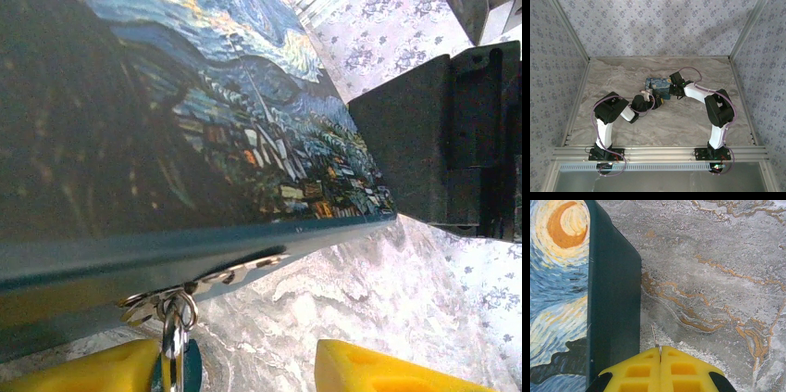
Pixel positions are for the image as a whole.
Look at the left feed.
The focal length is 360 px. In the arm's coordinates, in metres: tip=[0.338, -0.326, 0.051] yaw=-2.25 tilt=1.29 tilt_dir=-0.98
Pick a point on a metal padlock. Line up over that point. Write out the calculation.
Metal padlock: at (174, 378)
Spot straight below the gripper: (155, 389)
Offset right in the picture ~ -0.023 m, ignoring height (the point only appears right of the landing spot because of the viewpoint)
Offset up in the picture ~ -0.012 m, ignoring height (the point only appears above the landing spot because of the viewpoint)
Picture right, in the arm's axes = (cos(yaw), sin(yaw)) = (cos(-2.25), sin(-2.25)) = (-0.628, -0.778)
Picture up, in the arm's axes = (-sin(yaw), cos(yaw)) = (0.778, -0.628)
Move = offset right * picture right + offset up * picture up = -0.023 * (-0.628, -0.778) + (-0.012) * (0.778, -0.628) = (0.005, 0.025) m
Goal = tip + move = (0.338, -0.326) + (0.005, 0.025) = (0.343, -0.301) m
Distance to move = sqrt(0.005**2 + 0.025**2) = 0.025 m
Already lined up (within 0.02 m)? 0.025 >= 0.02, so no
